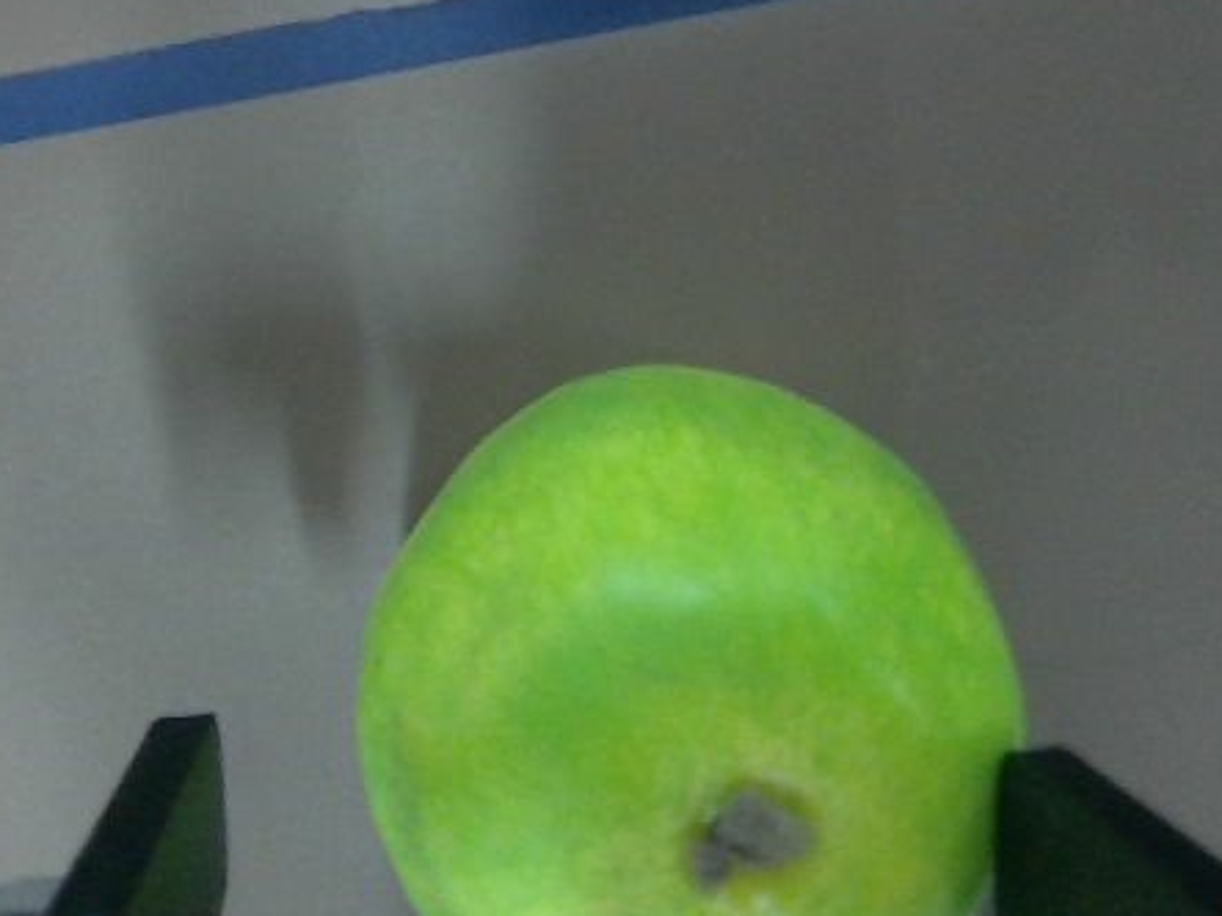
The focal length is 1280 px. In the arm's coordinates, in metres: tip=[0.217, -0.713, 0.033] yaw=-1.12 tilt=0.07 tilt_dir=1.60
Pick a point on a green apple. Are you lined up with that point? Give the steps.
Green apple: at (690, 677)
Spot straight below the gripper: (603, 739)
Error right in the picture ≈ 0.009 m
Error up in the picture ≈ 0.020 m
Picture right, in the arm's axes = (cos(yaw), sin(yaw)) = (cos(-1.12), sin(-1.12)) = (0.436, -0.900)
Picture up, in the arm's axes = (-sin(yaw), cos(yaw)) = (0.900, 0.436)
Move = error right · picture right + error up · picture up = 0.009 · (0.436, -0.900) + 0.020 · (0.900, 0.436) = (0.022, 0.001) m
New position = tip + move = (0.217, -0.713) + (0.022, 0.001) = (0.239, -0.712) m
Distance to move = √(0.022² + 0.001²) = 0.022 m
Lined up (within 0.02 m)? 0.022 ≥ 0.02, so no
